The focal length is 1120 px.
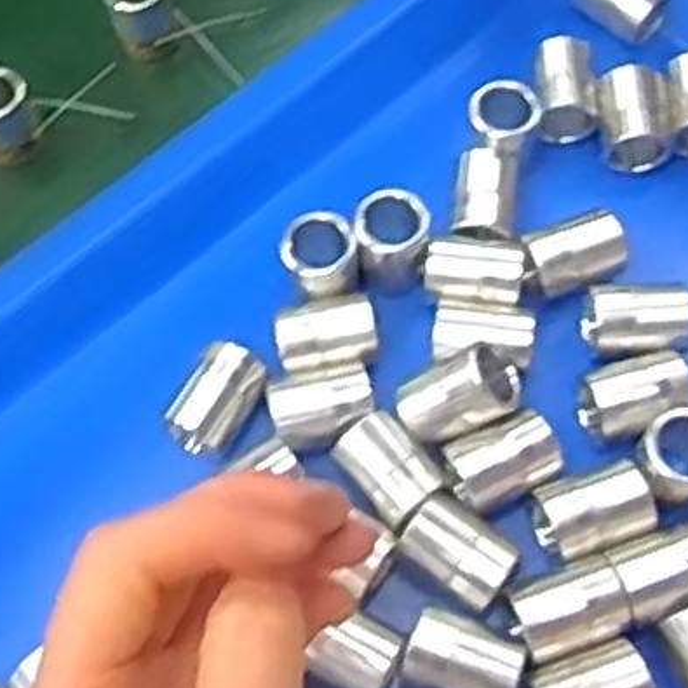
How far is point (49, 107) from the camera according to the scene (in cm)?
41.1

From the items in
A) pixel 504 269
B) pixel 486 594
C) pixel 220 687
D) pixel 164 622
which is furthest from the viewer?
pixel 504 269

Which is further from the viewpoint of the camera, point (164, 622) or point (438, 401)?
point (438, 401)

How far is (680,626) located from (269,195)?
0.706ft

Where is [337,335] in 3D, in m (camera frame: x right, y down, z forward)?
(-0.002, -0.003, 0.342)

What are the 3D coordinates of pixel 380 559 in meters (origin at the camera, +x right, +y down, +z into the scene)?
(0.010, 0.061, 0.321)

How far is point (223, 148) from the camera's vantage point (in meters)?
0.422

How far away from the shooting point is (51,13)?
1.459 ft

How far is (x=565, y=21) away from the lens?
16.48 inches

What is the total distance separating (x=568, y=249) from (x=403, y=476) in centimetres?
8.9

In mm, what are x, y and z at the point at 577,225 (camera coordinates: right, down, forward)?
(74, -38, 354)

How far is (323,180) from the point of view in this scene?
0.432 metres

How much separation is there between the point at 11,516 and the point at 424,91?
21.7 cm

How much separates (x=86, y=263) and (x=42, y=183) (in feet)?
0.109

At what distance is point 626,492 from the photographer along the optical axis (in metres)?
0.319

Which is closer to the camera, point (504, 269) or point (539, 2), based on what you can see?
point (504, 269)

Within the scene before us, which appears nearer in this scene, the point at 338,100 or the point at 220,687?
the point at 220,687

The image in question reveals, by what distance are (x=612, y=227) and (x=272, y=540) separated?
18.6 centimetres

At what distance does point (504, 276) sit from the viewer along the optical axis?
0.350m

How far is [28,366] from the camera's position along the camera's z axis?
38.3cm

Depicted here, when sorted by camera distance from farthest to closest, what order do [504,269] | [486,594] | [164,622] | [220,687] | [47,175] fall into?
[47,175] → [504,269] → [486,594] → [164,622] → [220,687]

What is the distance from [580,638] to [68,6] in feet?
1.018

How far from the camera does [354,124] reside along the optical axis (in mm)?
431
